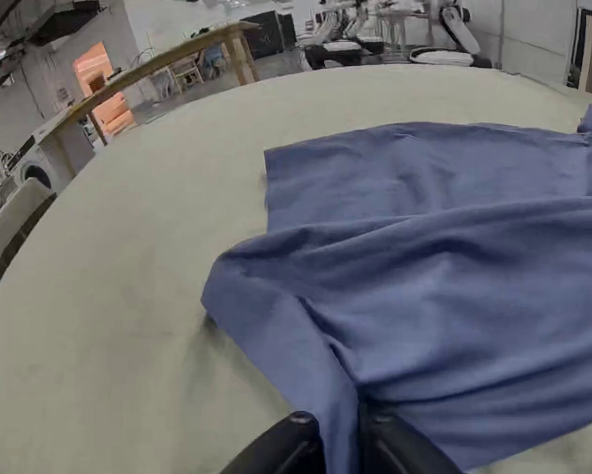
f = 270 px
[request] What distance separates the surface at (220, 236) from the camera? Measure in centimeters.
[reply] 22.7
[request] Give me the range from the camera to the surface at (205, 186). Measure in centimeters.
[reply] 30.9
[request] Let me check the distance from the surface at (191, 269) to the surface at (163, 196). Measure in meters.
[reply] 0.172
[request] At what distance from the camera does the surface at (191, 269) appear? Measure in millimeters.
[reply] 208
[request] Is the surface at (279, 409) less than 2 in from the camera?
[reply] No
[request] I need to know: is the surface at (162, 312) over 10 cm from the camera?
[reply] Yes
